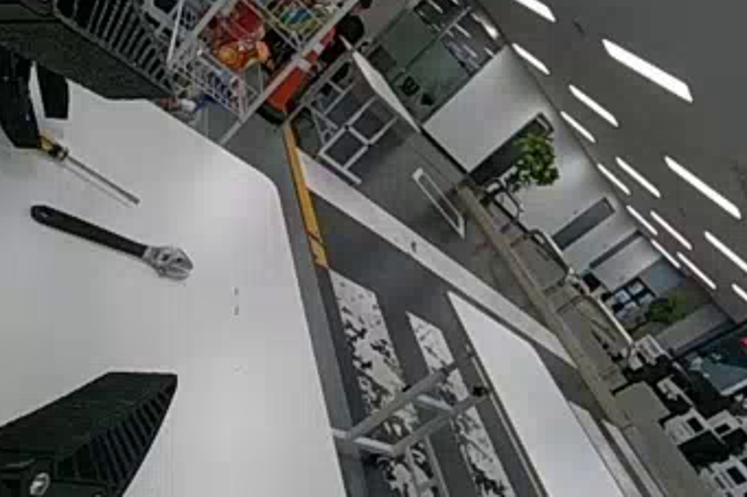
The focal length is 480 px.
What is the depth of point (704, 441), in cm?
678.8
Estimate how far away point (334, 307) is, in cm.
243.1
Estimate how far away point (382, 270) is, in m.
3.28
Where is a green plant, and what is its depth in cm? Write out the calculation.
Pixel: (535, 171)
Edges: (524, 136), (534, 185)
Size in pixels = √((534 - 524)² + (185 - 136)²) = 50 px
Real size ≈ 75.9 cm
Depth = focal length · real size / size in pixels = 480 · 75.9 / 50 = 728.6 cm
